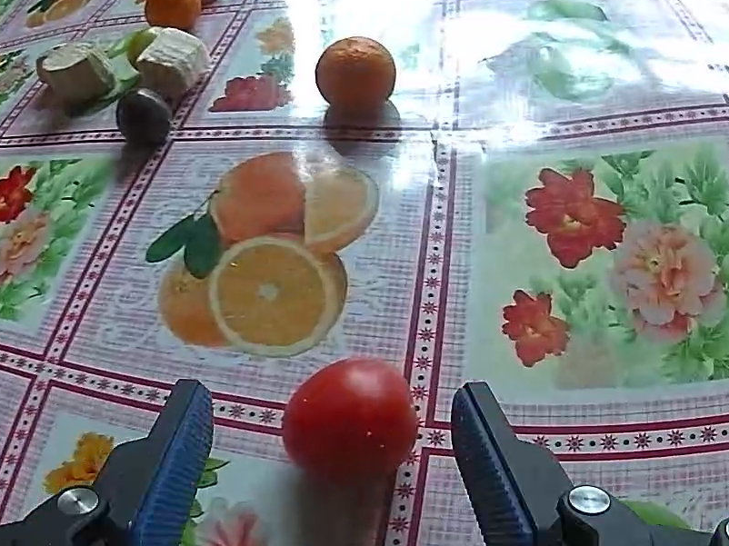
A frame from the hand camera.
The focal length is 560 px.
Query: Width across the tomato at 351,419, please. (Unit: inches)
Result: 1.3 inches or so.
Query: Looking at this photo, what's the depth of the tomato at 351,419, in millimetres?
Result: Roughly 125 millimetres.
